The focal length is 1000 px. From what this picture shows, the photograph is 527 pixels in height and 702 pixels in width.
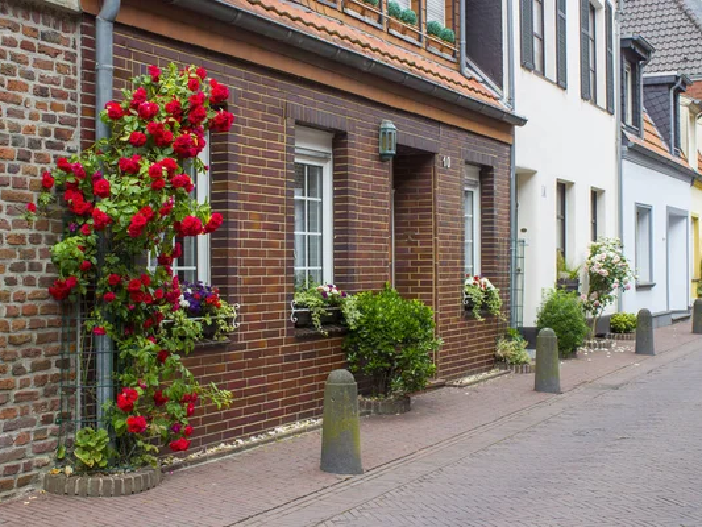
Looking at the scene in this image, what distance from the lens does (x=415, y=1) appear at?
13284mm

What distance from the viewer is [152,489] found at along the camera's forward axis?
23.1 feet

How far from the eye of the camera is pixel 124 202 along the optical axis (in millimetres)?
6639

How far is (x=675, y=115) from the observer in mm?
27123

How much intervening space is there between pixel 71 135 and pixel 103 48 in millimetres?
682

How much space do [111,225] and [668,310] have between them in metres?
21.4

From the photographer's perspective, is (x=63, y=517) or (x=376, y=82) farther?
(x=376, y=82)

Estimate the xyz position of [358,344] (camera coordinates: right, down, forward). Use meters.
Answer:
(0.08, 0.82, 10.10)

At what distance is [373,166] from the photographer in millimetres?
11052

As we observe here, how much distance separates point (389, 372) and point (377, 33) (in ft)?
13.8

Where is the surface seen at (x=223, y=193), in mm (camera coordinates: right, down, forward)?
(-1105, -610, 8660)

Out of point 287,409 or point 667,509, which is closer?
point 667,509

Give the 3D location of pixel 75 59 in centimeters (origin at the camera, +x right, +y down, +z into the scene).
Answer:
(-196, -145, 713)

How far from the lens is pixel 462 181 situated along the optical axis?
43.8 ft

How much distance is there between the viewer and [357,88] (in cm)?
1070

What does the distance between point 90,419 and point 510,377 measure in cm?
795

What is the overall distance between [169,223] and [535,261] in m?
10.5

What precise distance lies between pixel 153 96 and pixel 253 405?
3.06m

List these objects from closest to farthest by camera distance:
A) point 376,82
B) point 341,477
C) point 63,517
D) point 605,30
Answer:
point 63,517
point 341,477
point 376,82
point 605,30

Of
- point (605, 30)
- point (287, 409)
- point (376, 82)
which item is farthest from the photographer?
point (605, 30)

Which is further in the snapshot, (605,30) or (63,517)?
(605,30)

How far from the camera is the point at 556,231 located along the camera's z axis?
1810cm

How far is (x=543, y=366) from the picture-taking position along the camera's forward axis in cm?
1235
